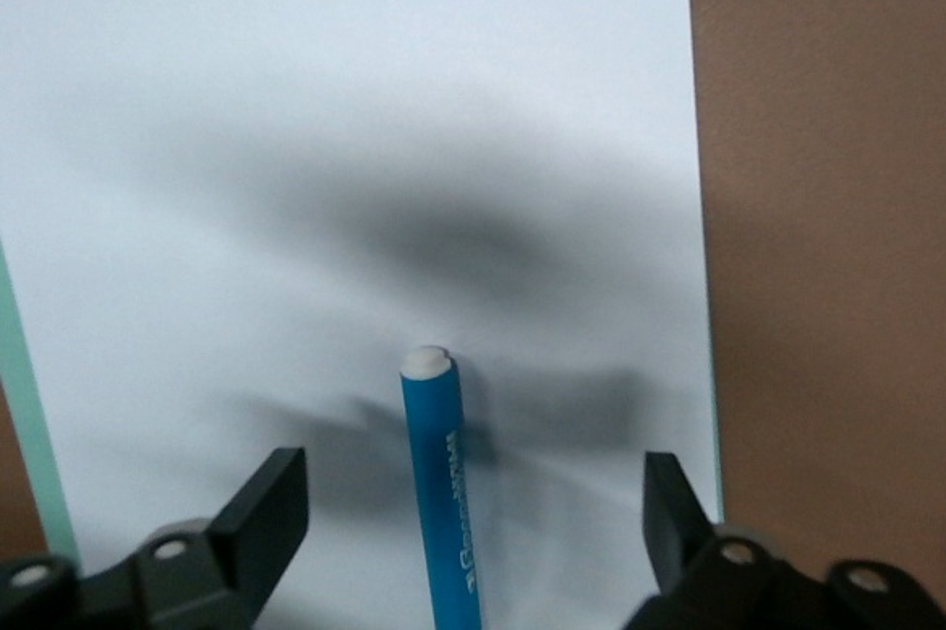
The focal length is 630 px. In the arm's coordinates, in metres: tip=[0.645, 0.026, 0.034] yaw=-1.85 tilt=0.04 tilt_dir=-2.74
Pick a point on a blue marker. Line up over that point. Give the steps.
Blue marker: pixel (430, 371)
Spot straight below the gripper: (484, 415)
Error right in the image ~ -0.016 m
Error up in the image ~ 0.018 m
Image right, in the arm's axes = (cos(yaw), sin(yaw)) = (cos(-1.85), sin(-1.85)) = (-0.276, -0.961)
Image up, in the arm's axes = (-sin(yaw), cos(yaw)) = (0.961, -0.276)
Move = error right * image right + error up * image up = -0.016 * (-0.276, -0.961) + 0.018 * (0.961, -0.276) = (0.022, 0.010) m
Target = tip + move = (0.645, 0.026) + (0.022, 0.010) = (0.667, 0.036) m
Distance to move = sqrt(0.022**2 + 0.010**2) = 0.024 m
Lined up before moving (within 0.02 m)? 0.024 >= 0.02, so no
